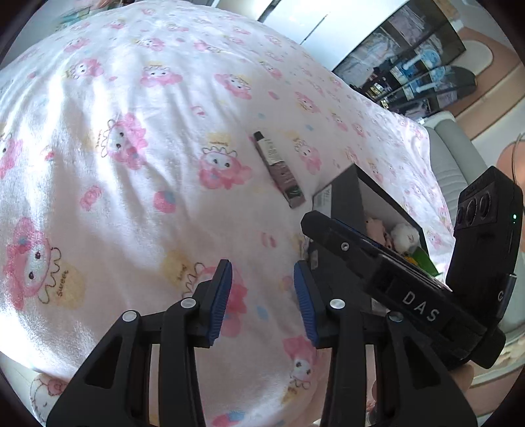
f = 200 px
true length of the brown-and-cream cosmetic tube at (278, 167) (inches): 5.8
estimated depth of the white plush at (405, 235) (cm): 34.8
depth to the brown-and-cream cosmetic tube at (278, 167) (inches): 12.8
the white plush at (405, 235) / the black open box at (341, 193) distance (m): 0.203
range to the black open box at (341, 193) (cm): 29.8
